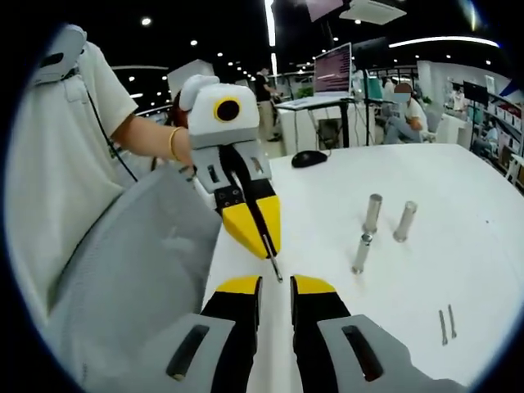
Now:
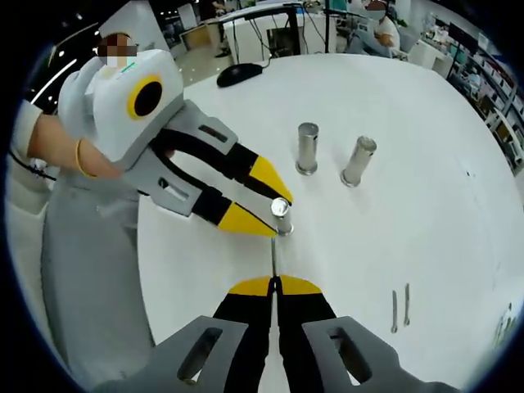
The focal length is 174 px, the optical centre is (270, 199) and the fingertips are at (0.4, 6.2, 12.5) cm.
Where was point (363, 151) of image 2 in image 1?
[408, 212]
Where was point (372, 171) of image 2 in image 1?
[414, 231]
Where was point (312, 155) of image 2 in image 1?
[374, 220]
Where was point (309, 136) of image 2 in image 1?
[376, 202]
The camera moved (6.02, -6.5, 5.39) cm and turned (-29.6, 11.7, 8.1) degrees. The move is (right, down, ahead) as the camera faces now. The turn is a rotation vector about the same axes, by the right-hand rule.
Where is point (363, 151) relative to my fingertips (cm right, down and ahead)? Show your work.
Same point in image 1: (408, 212)
Lens distortion: too large to triangulate
Depth by eye ≈ 13.7 cm
Right of the camera ≈ 8.4 cm
Down from the camera ≈ -4.3 cm
Offset = (right, down, depth) − fingertips = (8.4, -4.3, 13.7) − (0.4, 6.2, 12.5) = (8.0, -10.5, 1.2) cm
Between the fingers? no
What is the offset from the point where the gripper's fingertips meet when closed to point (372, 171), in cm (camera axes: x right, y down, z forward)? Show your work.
Same point in image 1: (414, 231)
Lens distortion: too large to triangulate
Depth by eye ≈ 19.3 cm
Right of the camera ≈ 13.0 cm
Down from the camera ≈ -3.5 cm
Offset = (right, down, depth) − fingertips = (13.0, -3.5, 19.3) − (0.4, 6.2, 12.5) = (12.6, -9.7, 6.8) cm
Between the fingers? no
